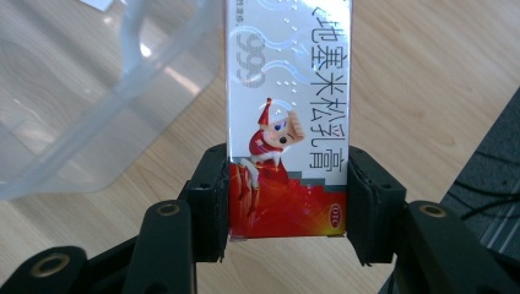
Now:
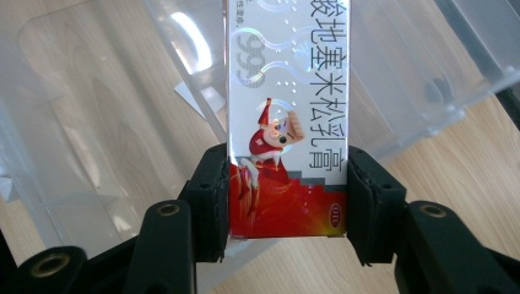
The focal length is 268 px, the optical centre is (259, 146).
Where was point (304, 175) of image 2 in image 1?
moved
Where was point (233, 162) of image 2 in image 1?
moved
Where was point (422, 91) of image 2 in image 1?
out of view
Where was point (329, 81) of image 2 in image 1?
moved
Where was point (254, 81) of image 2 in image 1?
moved
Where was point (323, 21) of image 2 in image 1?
moved
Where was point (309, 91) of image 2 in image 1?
moved
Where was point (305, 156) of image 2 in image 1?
moved
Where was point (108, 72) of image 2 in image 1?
out of view
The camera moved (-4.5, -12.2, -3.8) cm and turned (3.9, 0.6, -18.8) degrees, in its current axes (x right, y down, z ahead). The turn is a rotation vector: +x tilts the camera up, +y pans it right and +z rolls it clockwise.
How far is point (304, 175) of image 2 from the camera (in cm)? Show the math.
In image 1: it moved, so can't triangulate
Estimated depth ≈ 9.0 cm
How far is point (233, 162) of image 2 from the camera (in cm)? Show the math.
In image 1: it moved, so can't triangulate
Estimated depth ≈ 9.0 cm
